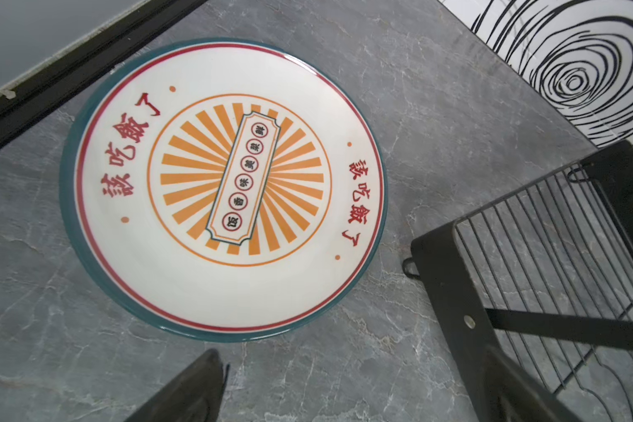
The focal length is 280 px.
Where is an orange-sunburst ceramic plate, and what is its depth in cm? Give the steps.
Pixel: (222, 172)
Opposite edges: (223, 39), (223, 340)
Span in the image = 340 - 39 = 301 px
Real span ≈ 19.8 cm
Distance = focal length × real span / span in the image = 280 × 19.8 / 301 = 18.4 cm
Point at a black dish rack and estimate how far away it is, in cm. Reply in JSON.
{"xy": [571, 289], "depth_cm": 29.3}
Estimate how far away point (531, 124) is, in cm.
36.0
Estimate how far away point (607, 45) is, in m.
0.354
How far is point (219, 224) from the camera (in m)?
0.190
